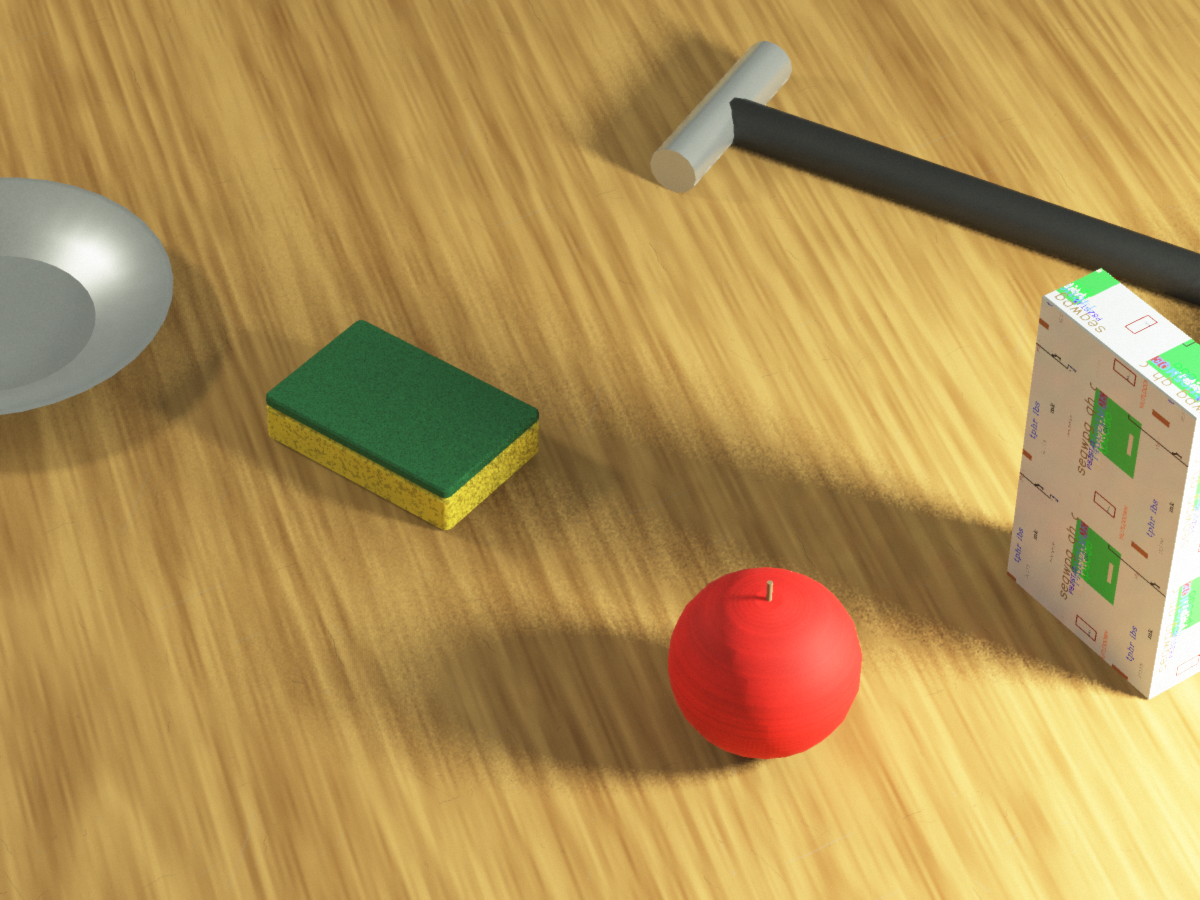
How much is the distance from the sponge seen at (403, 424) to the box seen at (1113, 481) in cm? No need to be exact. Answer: 34
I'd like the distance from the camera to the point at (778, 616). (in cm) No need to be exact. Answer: 149
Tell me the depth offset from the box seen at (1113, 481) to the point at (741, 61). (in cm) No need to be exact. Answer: 35
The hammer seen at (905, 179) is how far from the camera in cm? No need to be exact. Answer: 180
